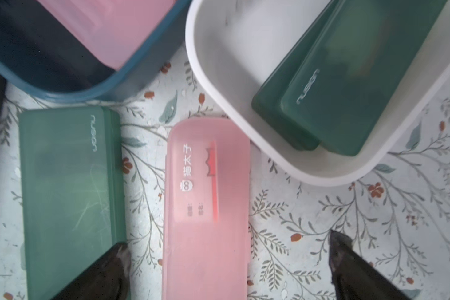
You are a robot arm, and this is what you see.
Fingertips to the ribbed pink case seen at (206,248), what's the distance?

4.0 inches, roughly.

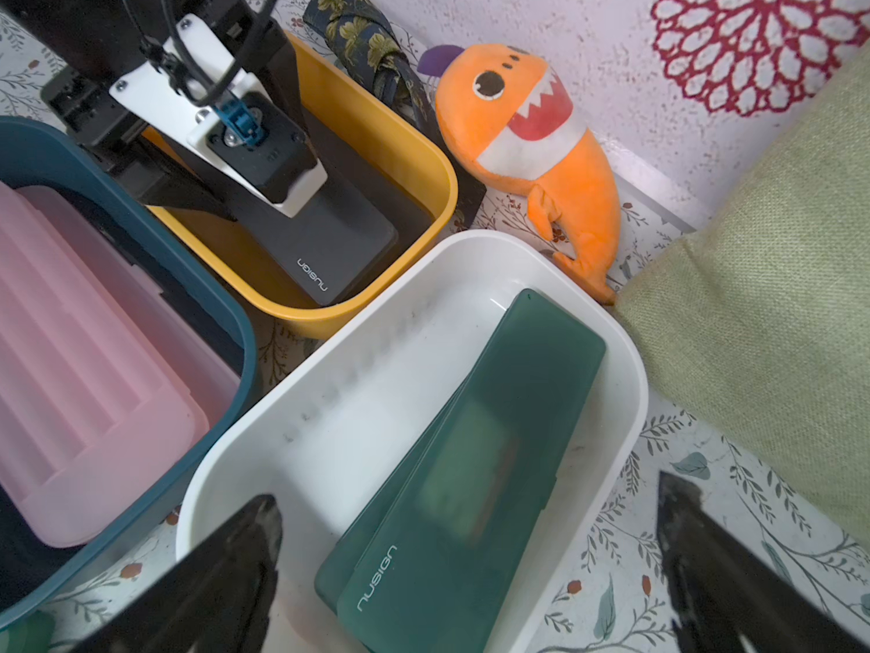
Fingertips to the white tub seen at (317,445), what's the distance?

7.3 inches, roughly.

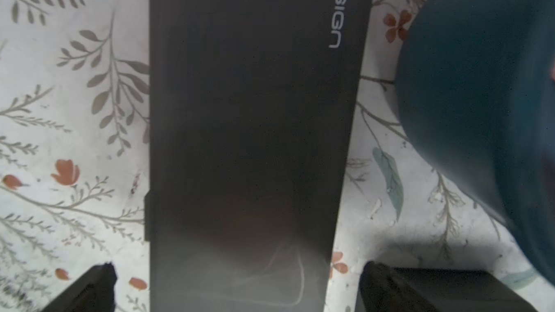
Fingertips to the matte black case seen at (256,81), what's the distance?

2.5 inches, roughly.

